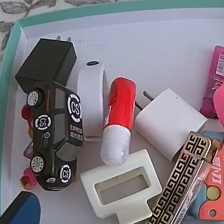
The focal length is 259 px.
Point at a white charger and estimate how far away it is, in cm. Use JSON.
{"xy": [170, 123], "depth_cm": 19.3}
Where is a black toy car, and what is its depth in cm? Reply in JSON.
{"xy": [54, 135], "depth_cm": 15.1}
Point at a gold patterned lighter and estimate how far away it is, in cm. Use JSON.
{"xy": [180, 188], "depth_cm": 17.0}
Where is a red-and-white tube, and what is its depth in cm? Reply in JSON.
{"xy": [117, 116], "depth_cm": 17.9}
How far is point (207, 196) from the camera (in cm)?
17.9
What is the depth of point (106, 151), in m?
0.164
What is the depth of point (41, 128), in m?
0.152
